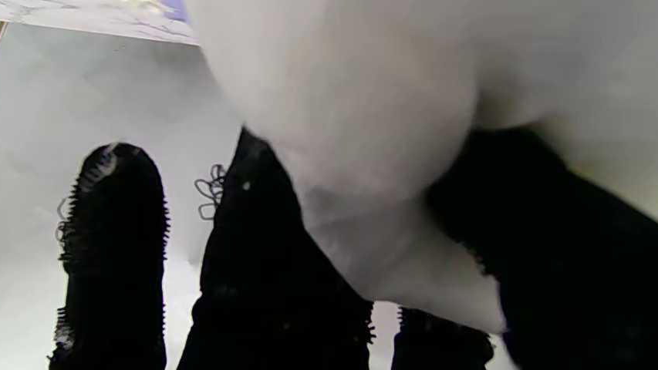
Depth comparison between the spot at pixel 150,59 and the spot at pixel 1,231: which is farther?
The spot at pixel 150,59 is further.

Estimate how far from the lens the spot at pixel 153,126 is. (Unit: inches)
Maybe 20 in.

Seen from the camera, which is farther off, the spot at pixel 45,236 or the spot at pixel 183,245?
The spot at pixel 183,245 is further away.

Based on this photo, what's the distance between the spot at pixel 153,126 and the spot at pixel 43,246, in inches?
Estimated: 7 in.

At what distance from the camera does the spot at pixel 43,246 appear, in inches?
Depth: 18 in.

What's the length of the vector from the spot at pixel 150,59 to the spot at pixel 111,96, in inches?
3 in

